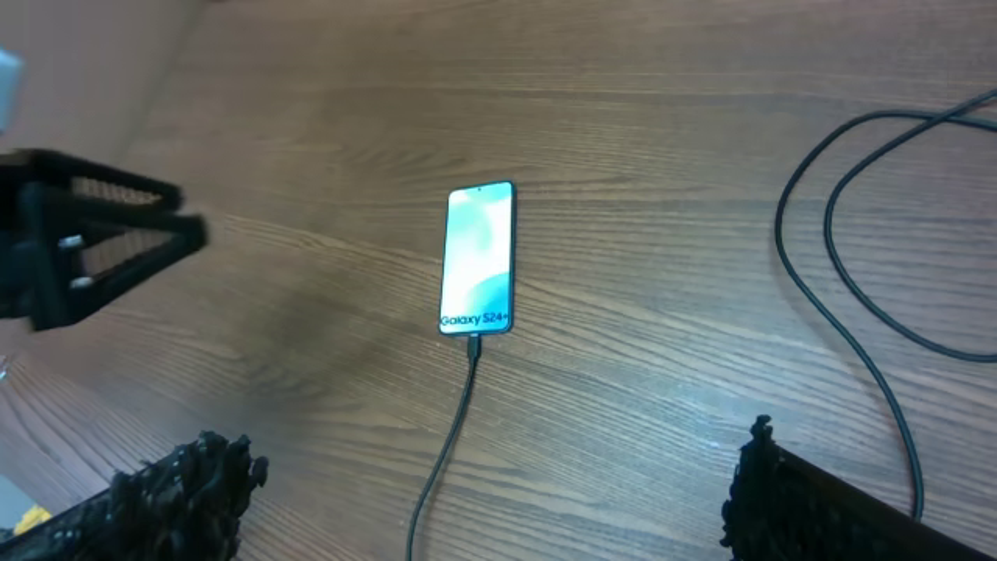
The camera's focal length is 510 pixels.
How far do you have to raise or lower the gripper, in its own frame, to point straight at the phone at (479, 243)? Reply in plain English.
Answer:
In the end effector's frame, the vertical correction needed to align with the phone at (479, 243) is 109 mm down.
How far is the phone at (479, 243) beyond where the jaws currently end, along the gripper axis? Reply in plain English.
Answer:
The gripper's remaining advance to be level with the phone at (479, 243) is 407 mm.
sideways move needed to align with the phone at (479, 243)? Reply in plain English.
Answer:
Measured sideways from the fingers, the position of the phone at (479, 243) is 18 mm to the left.
